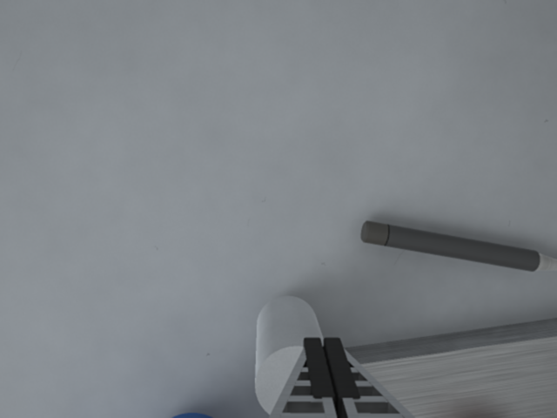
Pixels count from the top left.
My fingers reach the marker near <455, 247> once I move 3.4 inches right, 0.2 inches up and 4.4 inches forward.
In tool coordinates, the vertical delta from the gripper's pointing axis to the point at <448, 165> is 1.9 inches up.
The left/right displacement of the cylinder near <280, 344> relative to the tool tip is 0.4 inches left.
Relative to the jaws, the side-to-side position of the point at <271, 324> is 0.6 inches left.
